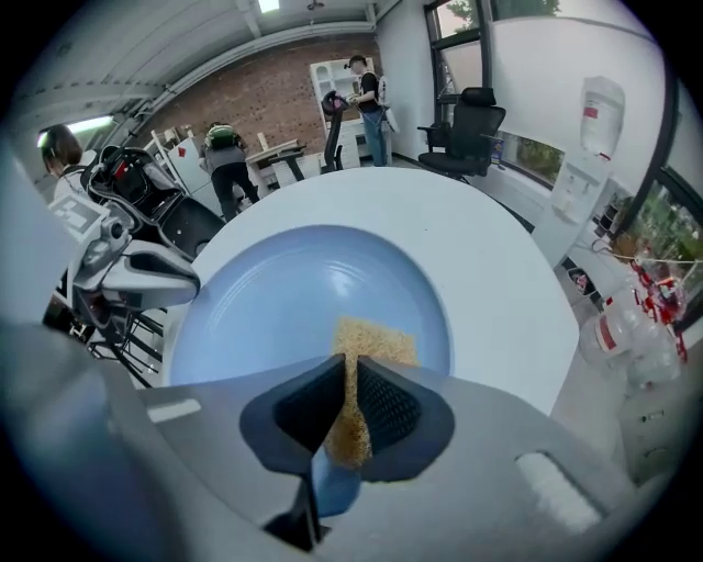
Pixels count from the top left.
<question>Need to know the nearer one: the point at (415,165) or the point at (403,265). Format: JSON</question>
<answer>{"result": "point at (403,265)"}</answer>
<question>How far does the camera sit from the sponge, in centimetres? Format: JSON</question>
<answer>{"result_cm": 10.9}</answer>
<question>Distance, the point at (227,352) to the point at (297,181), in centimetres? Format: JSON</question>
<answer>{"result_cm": 120.2}</answer>
